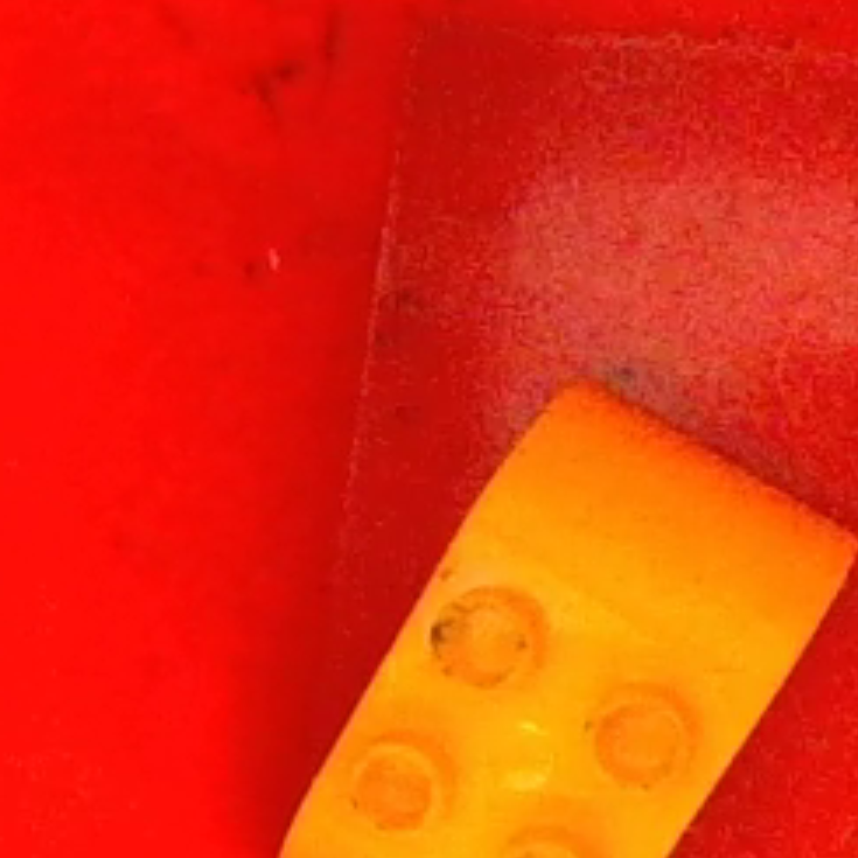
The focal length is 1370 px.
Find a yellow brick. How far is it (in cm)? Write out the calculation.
Pixel: (562, 705)
Edge pixels: (412, 617), (700, 803)
Size in pixels = √((700 − 412)² + (803 − 617)²) = 343 px
Real size ≈ 3.0 cm
Distance from the camera = focal length × real size ÷ size in pixels = 1370 × 3.0 ÷ 343 = 12.0 cm
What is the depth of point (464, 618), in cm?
12.3
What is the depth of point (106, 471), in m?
0.106
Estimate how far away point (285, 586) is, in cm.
14.0
